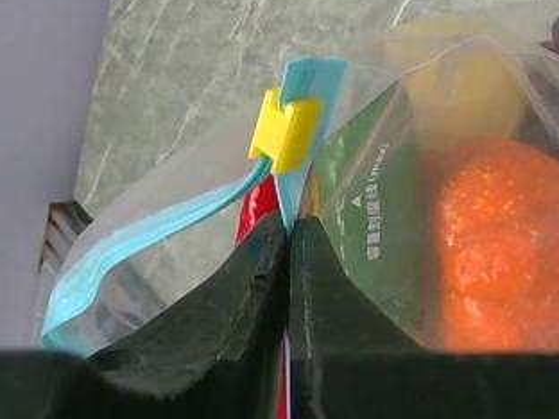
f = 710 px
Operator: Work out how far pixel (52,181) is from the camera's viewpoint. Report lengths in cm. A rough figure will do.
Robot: Its depth is about 81 cm.
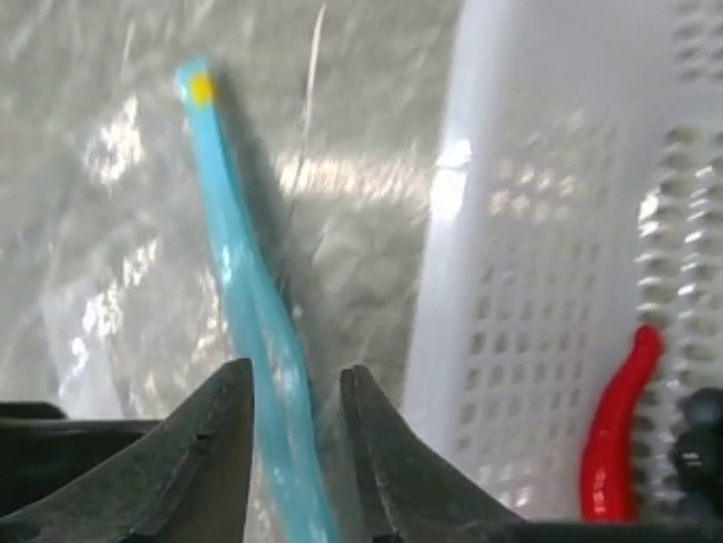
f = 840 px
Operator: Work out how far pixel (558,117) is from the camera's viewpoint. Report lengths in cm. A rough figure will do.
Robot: Its depth is about 26 cm.
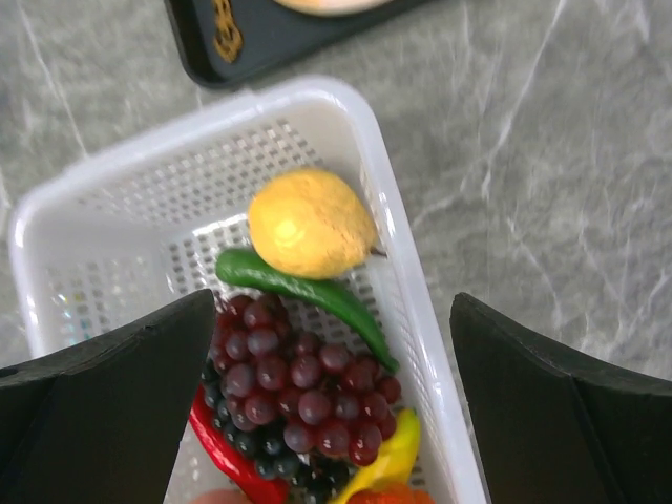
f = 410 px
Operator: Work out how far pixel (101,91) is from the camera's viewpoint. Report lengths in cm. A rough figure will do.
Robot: Its depth is about 38 cm.
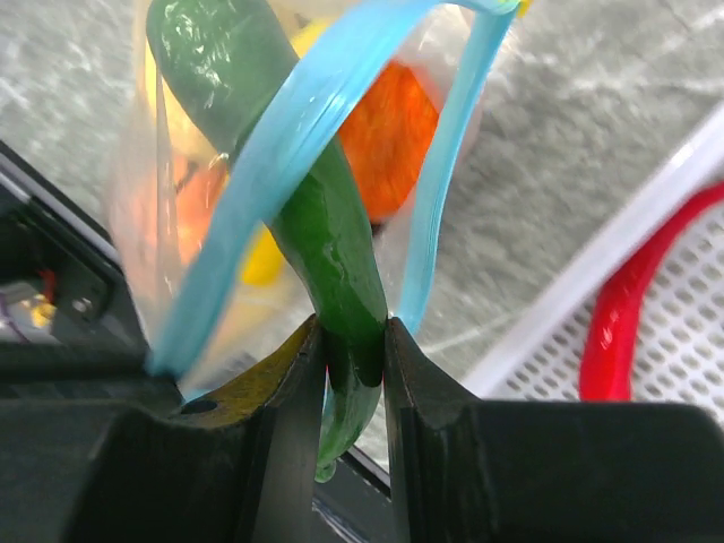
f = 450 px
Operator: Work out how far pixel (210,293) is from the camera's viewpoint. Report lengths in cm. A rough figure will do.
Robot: Its depth is about 10 cm.
